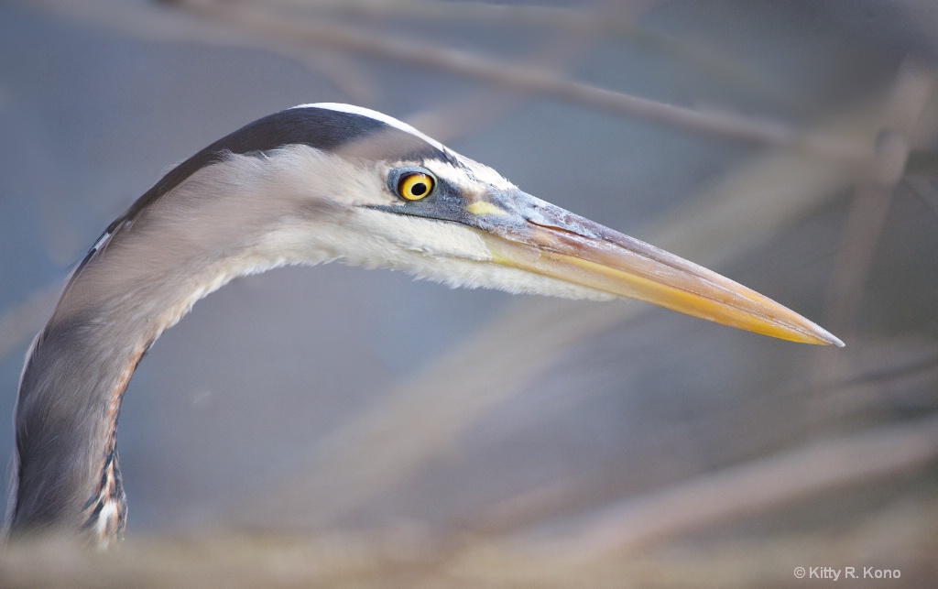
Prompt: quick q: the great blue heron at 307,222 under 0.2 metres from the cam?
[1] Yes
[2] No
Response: 2

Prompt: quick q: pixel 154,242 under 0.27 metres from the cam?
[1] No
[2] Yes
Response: 1

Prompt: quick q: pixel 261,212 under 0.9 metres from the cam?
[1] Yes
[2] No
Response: 1

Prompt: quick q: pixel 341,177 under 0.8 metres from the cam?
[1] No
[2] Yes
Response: 2

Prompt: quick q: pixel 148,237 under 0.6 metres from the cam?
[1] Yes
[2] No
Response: 1

